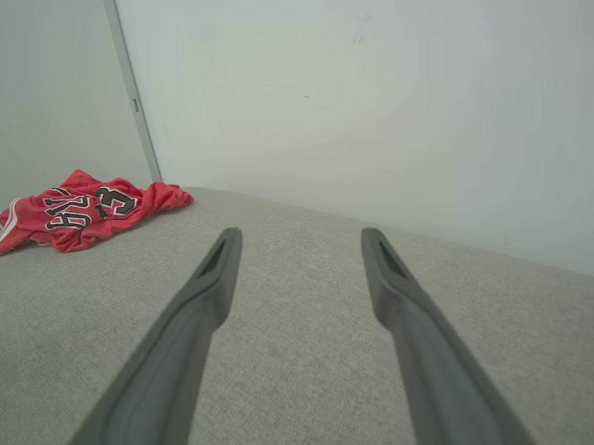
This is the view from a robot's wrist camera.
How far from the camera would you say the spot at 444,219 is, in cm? 53.7 cm.
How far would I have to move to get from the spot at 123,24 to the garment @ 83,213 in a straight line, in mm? 713 mm.
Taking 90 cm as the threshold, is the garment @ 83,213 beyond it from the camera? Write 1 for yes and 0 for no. 0
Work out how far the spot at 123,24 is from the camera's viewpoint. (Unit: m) 0.829 m.
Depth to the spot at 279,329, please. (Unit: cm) 25.7 cm.
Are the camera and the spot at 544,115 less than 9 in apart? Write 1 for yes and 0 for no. 0
